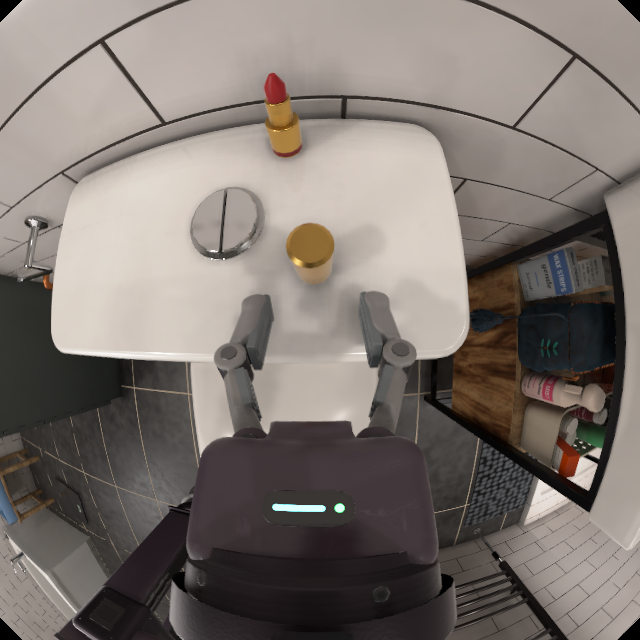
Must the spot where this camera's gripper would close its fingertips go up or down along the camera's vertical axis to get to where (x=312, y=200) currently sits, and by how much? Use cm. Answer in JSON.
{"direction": "up", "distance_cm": 7.6}

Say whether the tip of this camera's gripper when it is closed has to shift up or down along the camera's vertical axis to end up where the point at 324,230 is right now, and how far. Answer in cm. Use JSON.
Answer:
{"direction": "up", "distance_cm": 3.9}

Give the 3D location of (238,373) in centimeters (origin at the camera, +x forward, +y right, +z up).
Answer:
(8.8, -2.9, -1.9)

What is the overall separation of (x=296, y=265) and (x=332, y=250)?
1.8 cm

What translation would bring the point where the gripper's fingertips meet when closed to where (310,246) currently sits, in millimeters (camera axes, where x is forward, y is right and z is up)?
(-7, -2, 31)

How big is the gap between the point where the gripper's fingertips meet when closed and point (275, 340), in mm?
44

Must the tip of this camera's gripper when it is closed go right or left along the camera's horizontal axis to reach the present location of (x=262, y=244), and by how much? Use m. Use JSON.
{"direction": "left", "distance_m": 0.034}

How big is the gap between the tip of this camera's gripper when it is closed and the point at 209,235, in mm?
92

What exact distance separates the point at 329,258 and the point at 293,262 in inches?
0.64

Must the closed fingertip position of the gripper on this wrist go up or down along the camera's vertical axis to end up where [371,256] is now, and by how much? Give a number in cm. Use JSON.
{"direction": "up", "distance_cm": 3.8}

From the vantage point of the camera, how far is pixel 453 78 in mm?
110

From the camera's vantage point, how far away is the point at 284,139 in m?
0.140

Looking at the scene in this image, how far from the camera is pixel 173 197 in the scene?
0.529ft

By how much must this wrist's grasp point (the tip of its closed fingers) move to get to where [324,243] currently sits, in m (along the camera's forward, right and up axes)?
(-0.007, 0.004, 0.032)

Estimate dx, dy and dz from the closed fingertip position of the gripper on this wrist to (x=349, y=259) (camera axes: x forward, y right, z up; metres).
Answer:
(0.036, 0.020, 0.035)

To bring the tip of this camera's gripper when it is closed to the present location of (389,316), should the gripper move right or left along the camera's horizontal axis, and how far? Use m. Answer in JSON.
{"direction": "right", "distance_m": 0.031}

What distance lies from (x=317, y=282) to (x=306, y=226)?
0.043 metres

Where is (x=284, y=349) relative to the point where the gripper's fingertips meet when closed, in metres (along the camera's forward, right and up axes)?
(0.034, -0.019, -0.019)

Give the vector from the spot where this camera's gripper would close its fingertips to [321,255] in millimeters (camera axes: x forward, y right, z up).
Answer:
(-7, 3, 27)

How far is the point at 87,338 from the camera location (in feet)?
0.519
